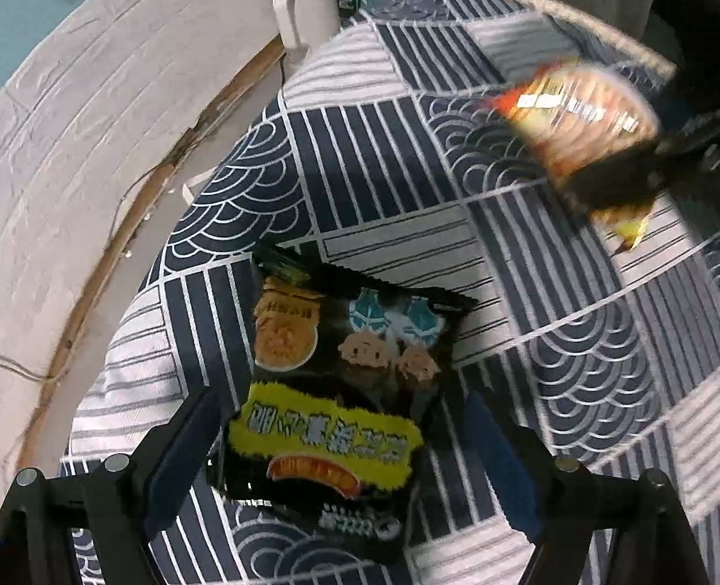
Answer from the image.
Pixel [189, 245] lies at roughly 5.7 in from the camera.
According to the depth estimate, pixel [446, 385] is 5.6 in from the camera.
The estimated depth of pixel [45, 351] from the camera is 19.1 in.
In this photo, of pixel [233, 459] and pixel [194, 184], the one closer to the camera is pixel [233, 459].
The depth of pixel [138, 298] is 5.5 in.
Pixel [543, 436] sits 5.2 in from the camera.
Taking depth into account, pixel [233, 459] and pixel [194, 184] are 25.4 in apart.
